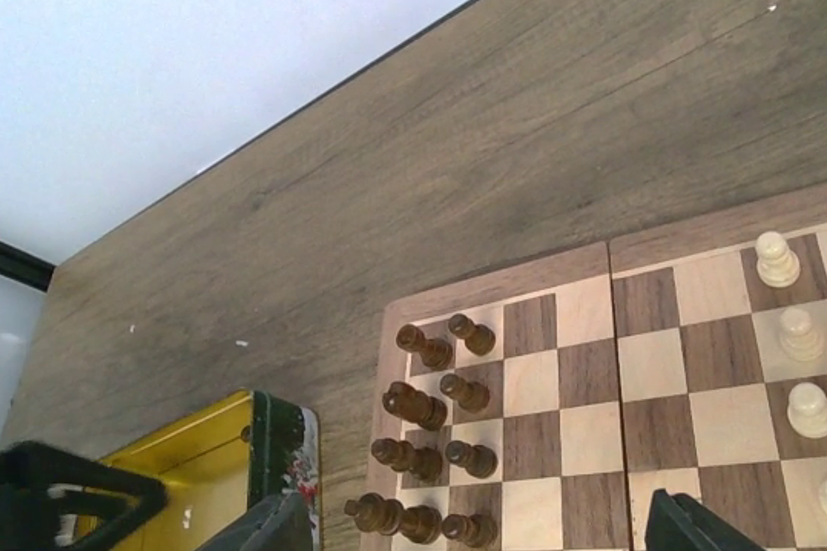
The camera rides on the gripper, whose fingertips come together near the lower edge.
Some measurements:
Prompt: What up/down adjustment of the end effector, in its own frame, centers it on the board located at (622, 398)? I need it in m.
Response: 0.074 meters down

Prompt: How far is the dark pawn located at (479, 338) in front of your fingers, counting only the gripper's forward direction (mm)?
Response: Around 202 millimeters

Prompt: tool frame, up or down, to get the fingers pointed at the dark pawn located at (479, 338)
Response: Down

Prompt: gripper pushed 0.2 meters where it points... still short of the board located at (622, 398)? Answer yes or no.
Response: No

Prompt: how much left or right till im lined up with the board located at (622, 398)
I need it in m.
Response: 0.064 meters to the right

